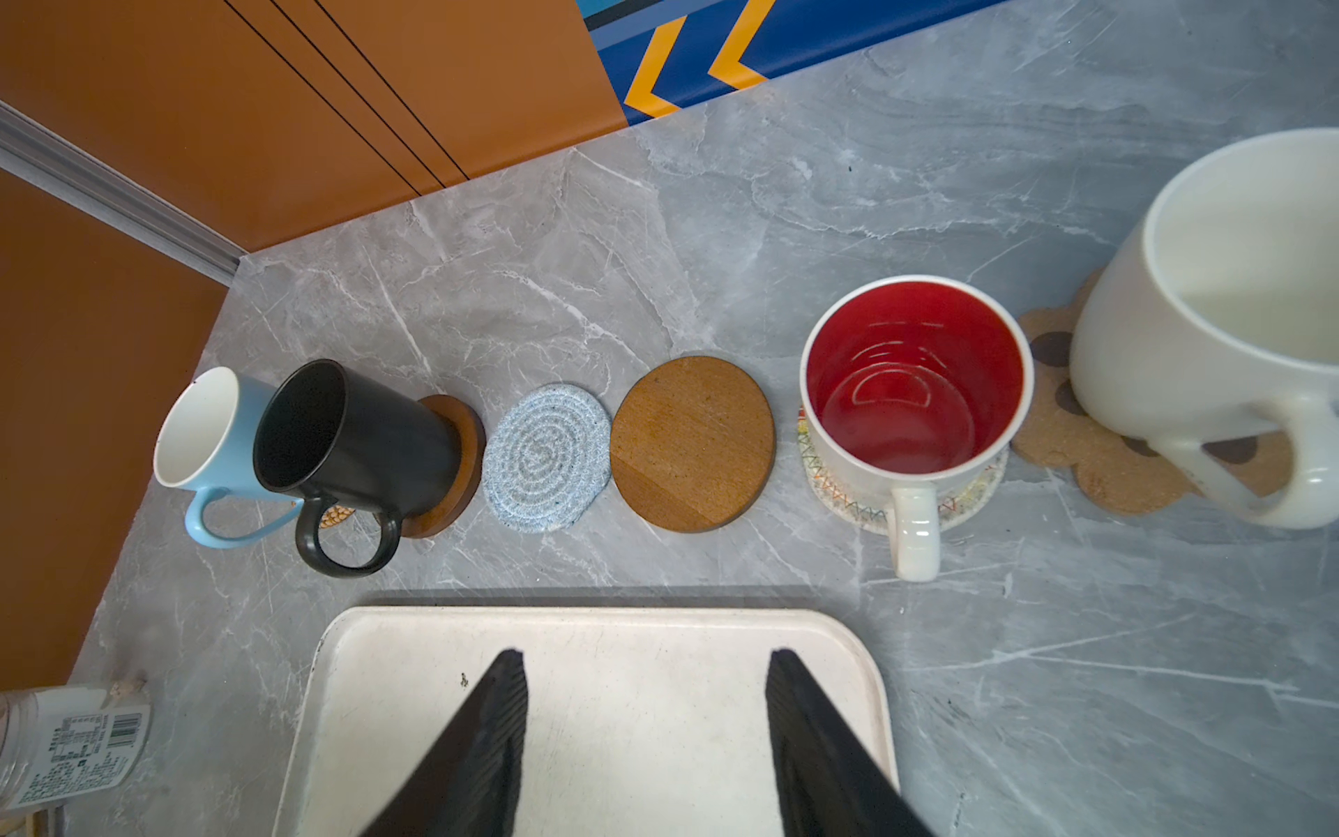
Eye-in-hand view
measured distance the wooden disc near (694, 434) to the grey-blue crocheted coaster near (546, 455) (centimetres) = 11.2
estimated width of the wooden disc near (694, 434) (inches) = 4.2
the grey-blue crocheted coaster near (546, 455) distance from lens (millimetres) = 339
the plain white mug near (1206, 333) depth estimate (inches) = 5.6
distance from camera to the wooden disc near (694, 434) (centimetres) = 29.8
